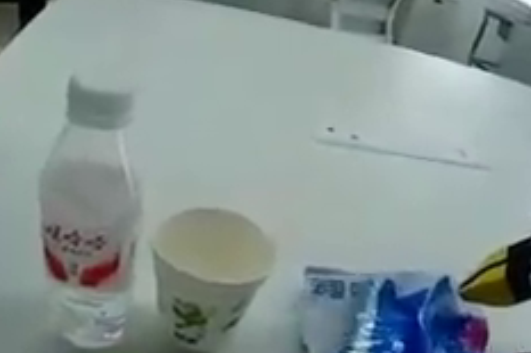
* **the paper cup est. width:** 0.067m
